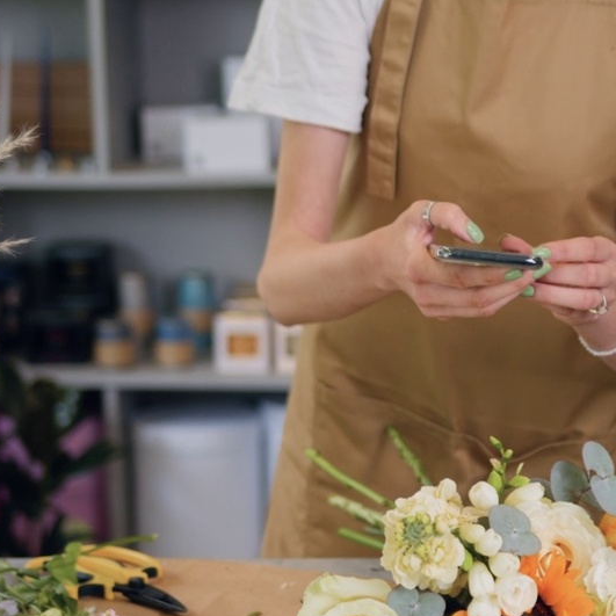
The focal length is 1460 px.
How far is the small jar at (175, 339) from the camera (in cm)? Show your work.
Opposite edges: (175, 317), (175, 367)
Physical size ≈ 11.2 cm
Size in pixels = 367 - 317 = 50 px
Depth = focal length · physical size / size in pixels = 1460 · 11.2 / 50 = 327.0 cm
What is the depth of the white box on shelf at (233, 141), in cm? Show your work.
Opposite edges: (182, 145), (273, 146)
Physical size ≈ 19.6 cm
Size in pixels = √((273 - 182)² + (146 - 145)²) = 91 px
Depth = focal length · physical size / size in pixels = 1460 · 19.6 / 91 = 314.5 cm
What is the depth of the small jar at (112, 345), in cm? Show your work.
Opposite edges: (115, 317), (115, 367)
Physical size ≈ 11.1 cm
Size in pixels = 367 - 317 = 50 px
Depth = focal length · physical size / size in pixels = 1460 · 11.1 / 50 = 324.1 cm
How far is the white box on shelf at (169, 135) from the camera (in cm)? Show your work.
Opposite edges: (139, 112), (219, 112)
Physical size ≈ 18.3 cm
Size in pixels = 219 - 139 = 80 px
Depth = focal length · physical size / size in pixels = 1460 · 18.3 / 80 = 334.0 cm
